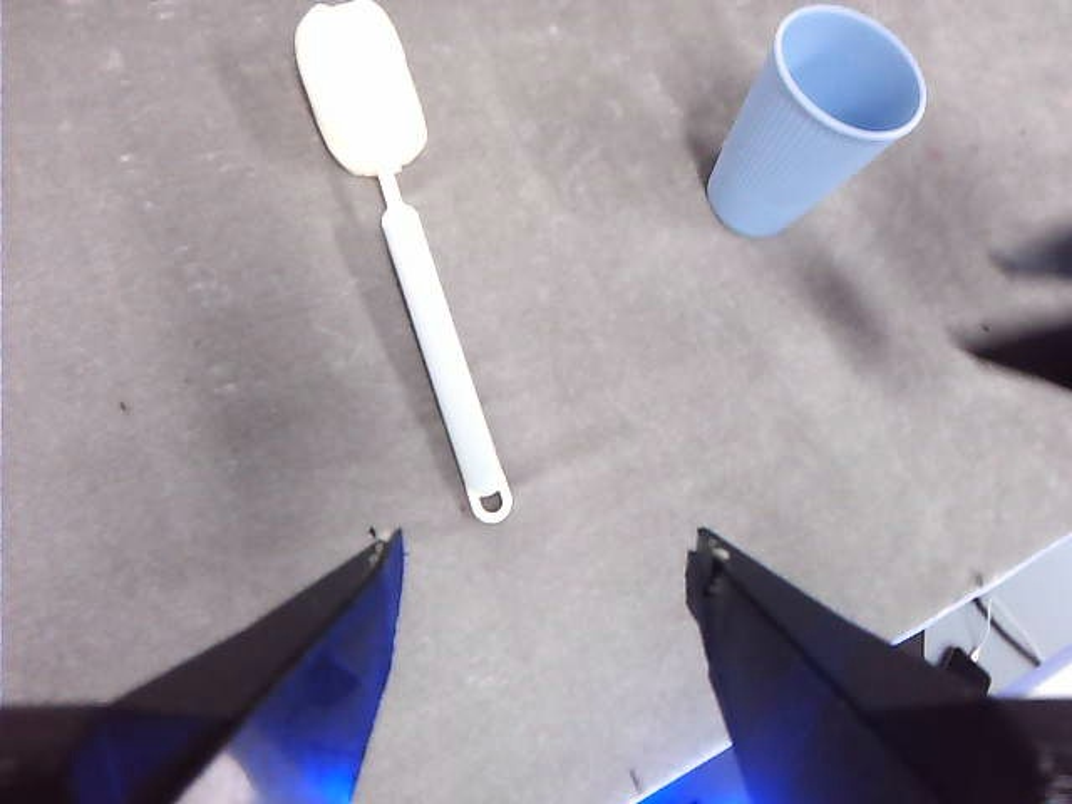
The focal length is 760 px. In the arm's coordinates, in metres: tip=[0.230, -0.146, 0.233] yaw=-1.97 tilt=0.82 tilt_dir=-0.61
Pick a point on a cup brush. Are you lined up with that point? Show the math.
Cup brush: pixel (419, 252)
Spot straight below the gripper: (438, 681)
Gap right in the image ≈ -0.023 m
Gap up in the image ≈ 0.203 m
Image right, in the arm's axes = (cos(yaw), sin(yaw)) = (cos(-1.97), sin(-1.97)) = (-0.389, -0.921)
Image up, in the arm's axes = (-sin(yaw), cos(yaw)) = (0.921, -0.389)
Move = gap right × image right + gap up × image up = -0.023 × (-0.389, -0.921) + 0.203 × (0.921, -0.389) = (0.196, -0.058) m
Target = tip + move = (0.230, -0.146) + (0.196, -0.058) = (0.426, -0.204) m
Length of the move = √(0.196² + (-0.058)²) = 0.204 m
Lined up (within 0.02 m)? 0.204 ≥ 0.02, so no
